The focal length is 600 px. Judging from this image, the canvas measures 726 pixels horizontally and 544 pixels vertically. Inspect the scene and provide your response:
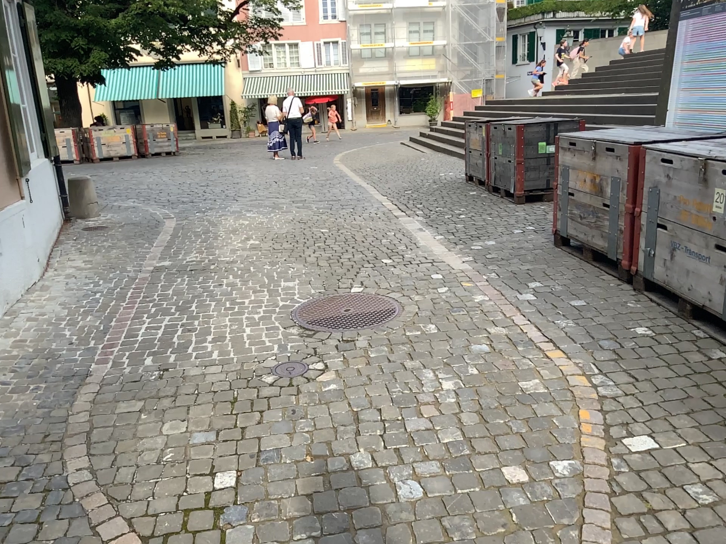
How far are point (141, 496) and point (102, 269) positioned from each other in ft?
10.3

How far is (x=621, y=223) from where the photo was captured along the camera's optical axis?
13.7ft

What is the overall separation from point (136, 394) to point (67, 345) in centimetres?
85

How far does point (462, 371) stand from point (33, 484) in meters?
1.92

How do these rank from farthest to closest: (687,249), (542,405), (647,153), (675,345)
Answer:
(647,153)
(687,249)
(675,345)
(542,405)

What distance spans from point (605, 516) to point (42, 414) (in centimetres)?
240

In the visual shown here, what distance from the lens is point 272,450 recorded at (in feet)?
8.01

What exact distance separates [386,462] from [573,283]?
242 cm

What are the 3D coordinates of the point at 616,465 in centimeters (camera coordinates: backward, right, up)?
(-226, 94, -72)

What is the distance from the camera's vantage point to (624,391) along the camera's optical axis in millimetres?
2763

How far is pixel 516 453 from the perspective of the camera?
2.36m

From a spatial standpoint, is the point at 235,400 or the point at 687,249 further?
the point at 687,249

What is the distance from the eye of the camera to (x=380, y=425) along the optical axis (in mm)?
2596

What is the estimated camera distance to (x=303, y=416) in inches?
106

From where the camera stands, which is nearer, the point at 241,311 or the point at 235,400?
the point at 235,400

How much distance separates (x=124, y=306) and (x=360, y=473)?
2.50 m

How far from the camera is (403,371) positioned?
306 cm

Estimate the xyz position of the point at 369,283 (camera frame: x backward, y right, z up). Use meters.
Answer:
(-4.41, 0.04, -0.08)

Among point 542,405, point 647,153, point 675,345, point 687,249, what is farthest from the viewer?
point 647,153

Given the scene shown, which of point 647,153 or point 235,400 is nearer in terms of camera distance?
point 235,400

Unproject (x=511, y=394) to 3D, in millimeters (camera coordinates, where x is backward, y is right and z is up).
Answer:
(-2793, 682, -564)

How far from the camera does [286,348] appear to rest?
3.38 metres

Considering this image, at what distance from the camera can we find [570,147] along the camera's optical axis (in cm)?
475
